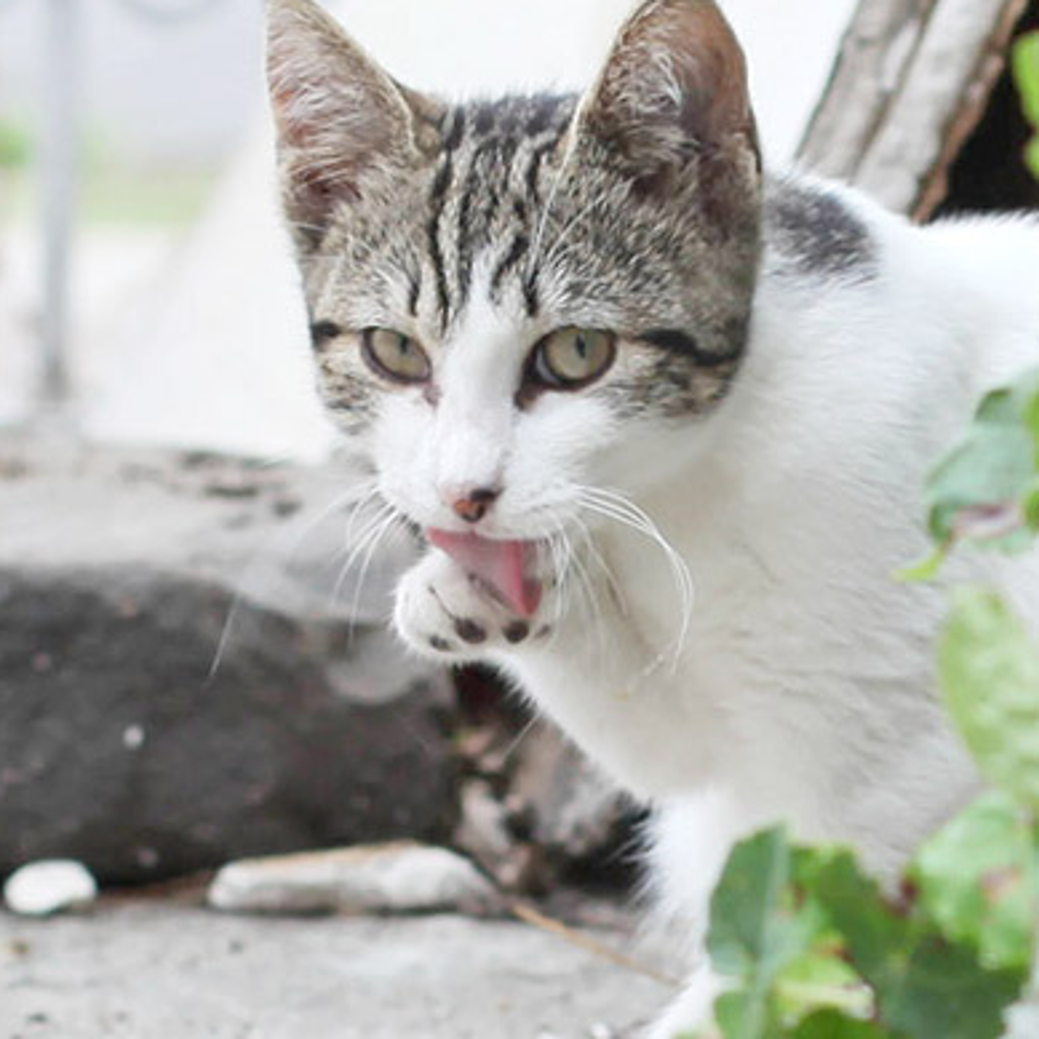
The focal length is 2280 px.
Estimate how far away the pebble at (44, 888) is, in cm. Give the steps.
Opposite edges: (1, 899), (96, 878)
True size ≈ 10.1 cm
Size in the image = sqrt((96 - 1)^2 + (899 - 878)^2) = 97 px
Distance from the camera = focal length * true size / size in the image = 2280 * 10.1 / 97 = 237.4 cm
